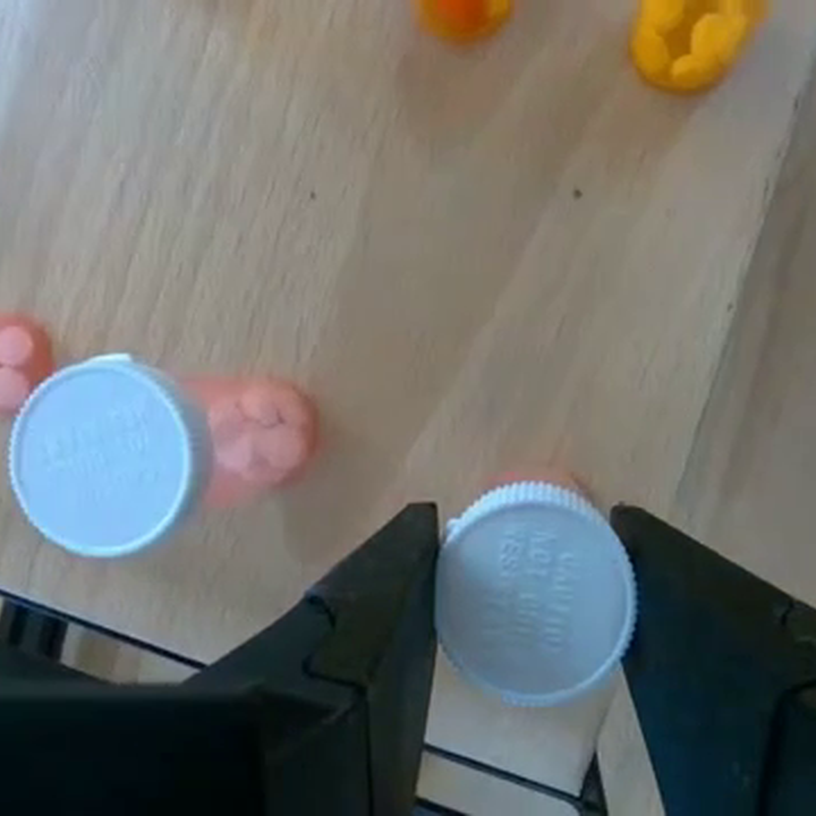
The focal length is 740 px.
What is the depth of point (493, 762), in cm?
15.6
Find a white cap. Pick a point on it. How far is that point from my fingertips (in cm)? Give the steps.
Where the fingertips would meet: pixel (537, 542), depth ≈ 11.0 cm
White cap: pixel (109, 431), depth ≈ 9.5 cm
Ahead = object depth − fingertip depth = 9.5 − 11.0 = -1.5 cm
Right of the fingertips ≈ -5.7 cm
Down from the fingertips ≈ -1.7 cm
Distance = √(ahead² + right² + down²) = √((-1.5)² + (-5.7)² + (-1.7)²) = 6.1 cm
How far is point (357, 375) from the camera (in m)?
0.153
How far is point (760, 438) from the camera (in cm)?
28.7
